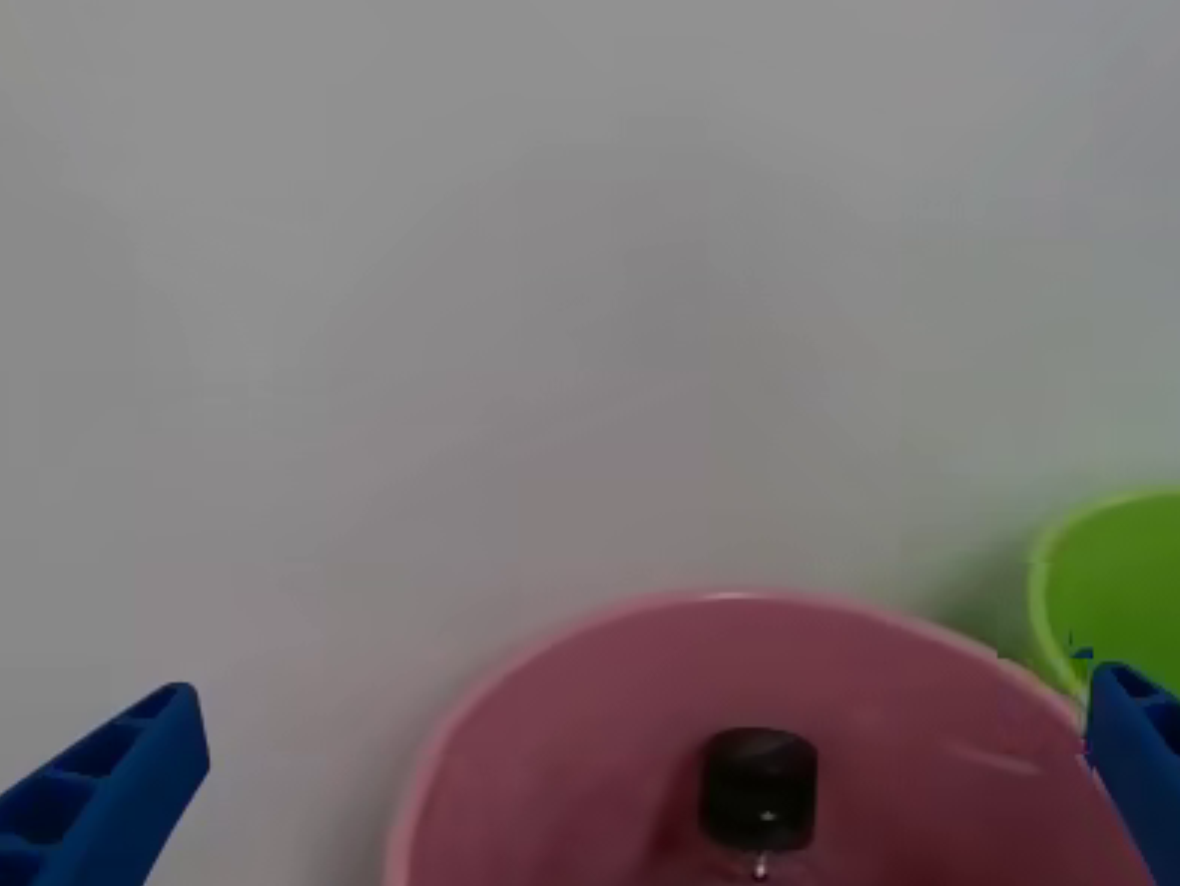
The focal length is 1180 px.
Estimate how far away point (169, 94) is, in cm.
22.6
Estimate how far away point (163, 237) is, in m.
0.237
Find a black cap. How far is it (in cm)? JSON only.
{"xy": [744, 785], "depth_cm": 29.6}
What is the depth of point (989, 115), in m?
0.302
